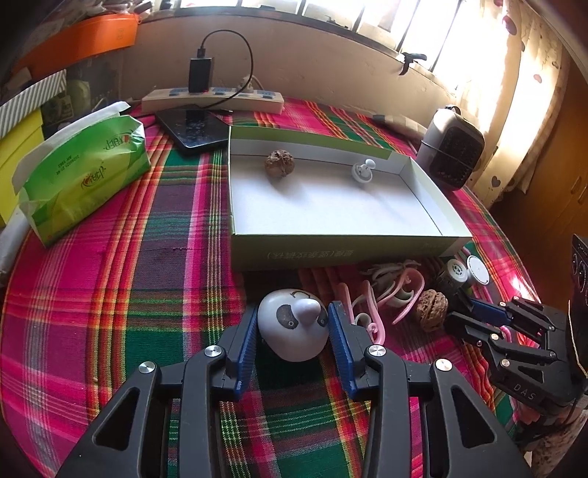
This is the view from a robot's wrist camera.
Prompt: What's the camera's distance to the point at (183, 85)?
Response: 368 millimeters

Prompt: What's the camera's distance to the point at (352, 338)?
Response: 85 millimeters

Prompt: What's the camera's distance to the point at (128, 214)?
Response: 147 millimeters

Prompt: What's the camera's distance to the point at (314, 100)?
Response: 481 millimeters

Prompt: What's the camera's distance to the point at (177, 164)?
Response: 196 millimeters

